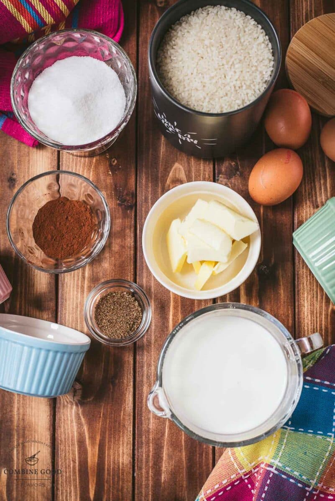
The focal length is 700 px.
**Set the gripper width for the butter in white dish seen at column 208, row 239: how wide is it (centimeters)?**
Somewhere near 7.5 centimeters.

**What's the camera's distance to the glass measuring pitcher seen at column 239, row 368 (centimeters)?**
Depth: 56.6 centimeters.

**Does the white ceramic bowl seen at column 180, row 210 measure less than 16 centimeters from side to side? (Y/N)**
Y

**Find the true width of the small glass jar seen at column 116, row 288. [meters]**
Roughly 0.061 meters.

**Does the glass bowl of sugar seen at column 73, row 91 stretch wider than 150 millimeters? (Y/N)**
N

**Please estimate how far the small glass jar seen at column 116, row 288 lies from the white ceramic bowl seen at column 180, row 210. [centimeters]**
It's about 9.3 centimeters.

